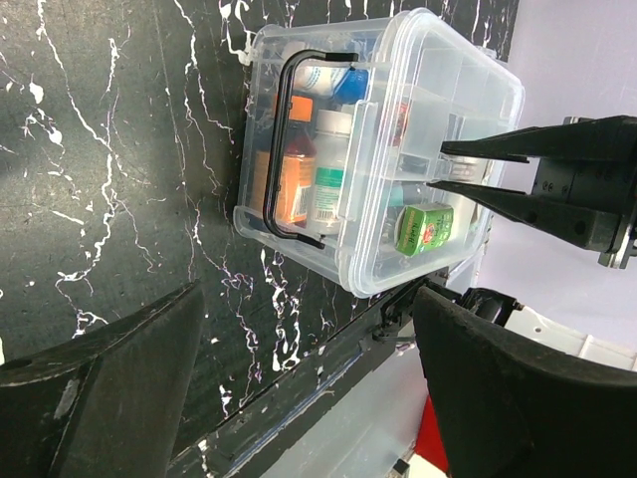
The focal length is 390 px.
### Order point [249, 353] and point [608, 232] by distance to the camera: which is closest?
Point [608, 232]

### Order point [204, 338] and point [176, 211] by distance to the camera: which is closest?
Point [176, 211]

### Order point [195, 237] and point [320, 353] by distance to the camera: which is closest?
Point [195, 237]

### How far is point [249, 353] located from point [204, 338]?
Approximately 2.4 in

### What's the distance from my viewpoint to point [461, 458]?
Approximately 3.9 in

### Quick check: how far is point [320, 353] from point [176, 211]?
Approximately 10.8 in

